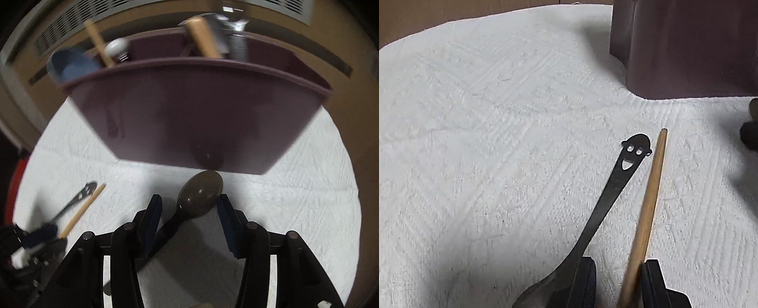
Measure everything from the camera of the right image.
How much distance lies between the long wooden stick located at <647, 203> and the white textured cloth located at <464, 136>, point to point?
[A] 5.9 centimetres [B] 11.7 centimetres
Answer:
B
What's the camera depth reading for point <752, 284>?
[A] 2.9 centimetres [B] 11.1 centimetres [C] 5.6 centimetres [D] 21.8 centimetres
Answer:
B
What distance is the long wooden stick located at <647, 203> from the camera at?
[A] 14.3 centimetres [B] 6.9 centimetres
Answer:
A
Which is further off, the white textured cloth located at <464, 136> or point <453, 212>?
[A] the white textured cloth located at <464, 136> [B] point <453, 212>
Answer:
A
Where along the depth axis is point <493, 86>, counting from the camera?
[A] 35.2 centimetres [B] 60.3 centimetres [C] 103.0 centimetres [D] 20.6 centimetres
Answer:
D
